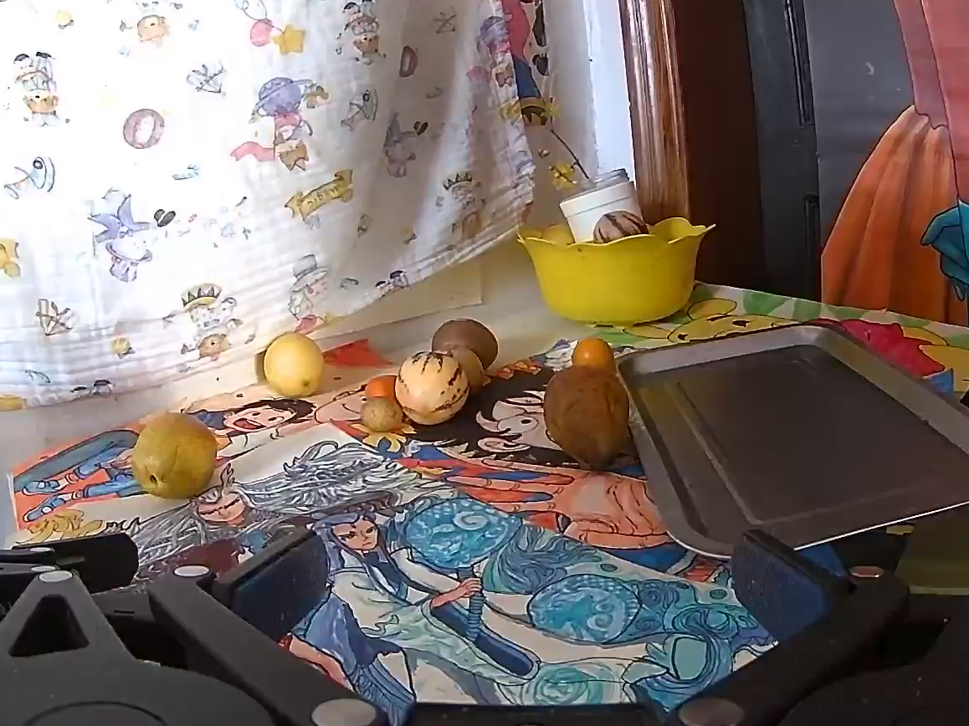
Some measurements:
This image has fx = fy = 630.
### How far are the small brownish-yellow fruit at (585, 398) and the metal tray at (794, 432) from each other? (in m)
approx. 0.135 m

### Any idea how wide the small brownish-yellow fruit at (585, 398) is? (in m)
approx. 0.049 m

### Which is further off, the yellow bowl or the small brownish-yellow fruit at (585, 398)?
the yellow bowl

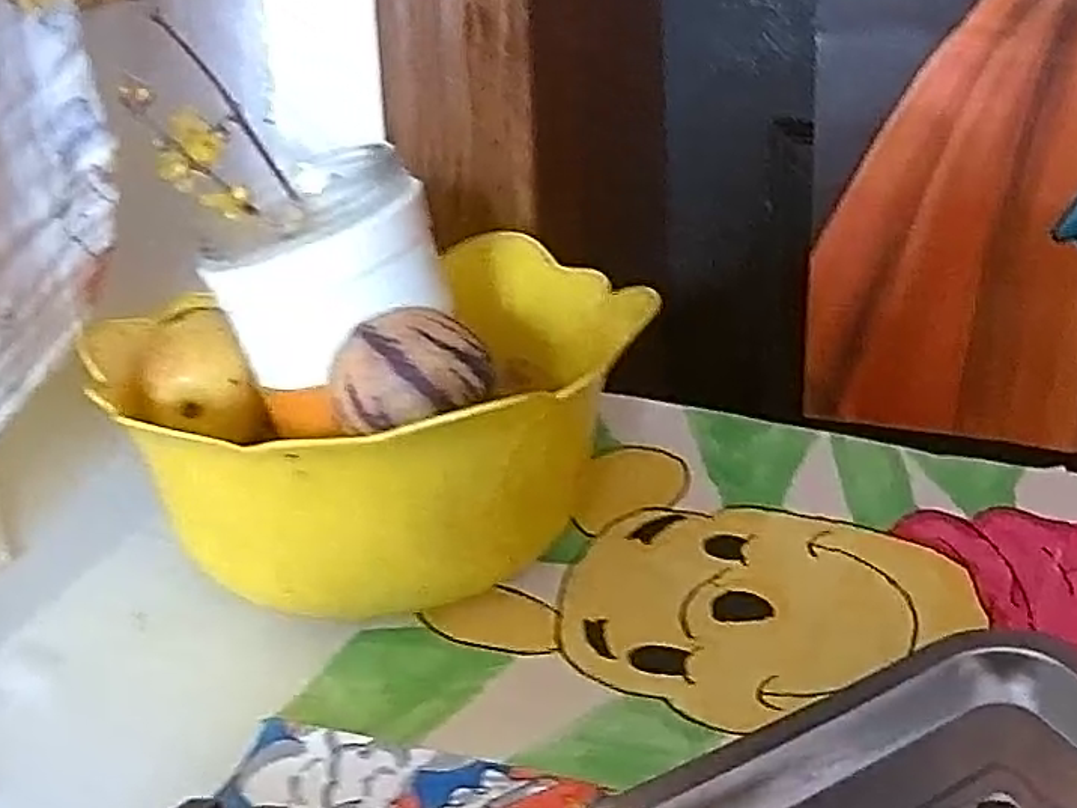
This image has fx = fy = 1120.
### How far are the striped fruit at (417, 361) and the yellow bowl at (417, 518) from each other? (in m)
approx. 0.059 m

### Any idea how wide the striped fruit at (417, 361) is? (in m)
approx. 0.049 m

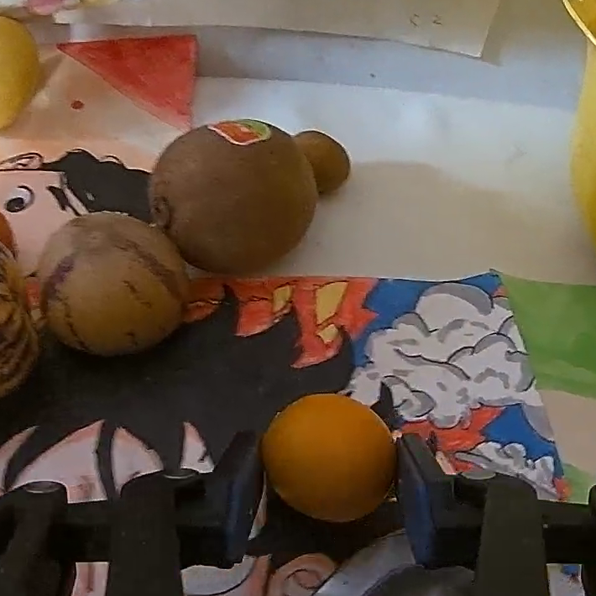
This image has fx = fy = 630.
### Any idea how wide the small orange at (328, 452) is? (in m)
approx. 0.030 m

